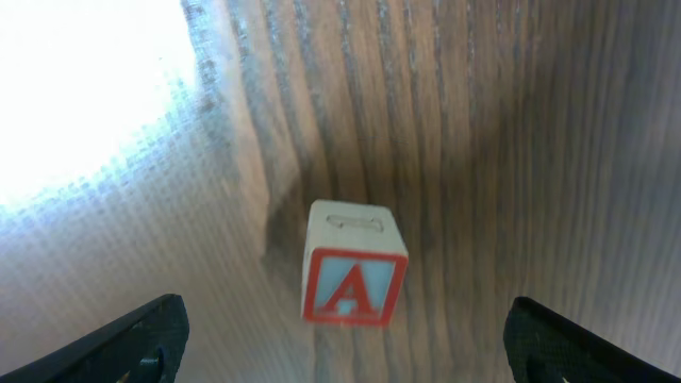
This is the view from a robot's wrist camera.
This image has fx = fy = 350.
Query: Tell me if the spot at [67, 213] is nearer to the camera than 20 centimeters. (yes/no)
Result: Yes
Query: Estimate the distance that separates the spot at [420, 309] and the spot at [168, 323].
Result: I'd say 11 centimeters.
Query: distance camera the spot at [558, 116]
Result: It's roughly 12 centimeters from the lens.
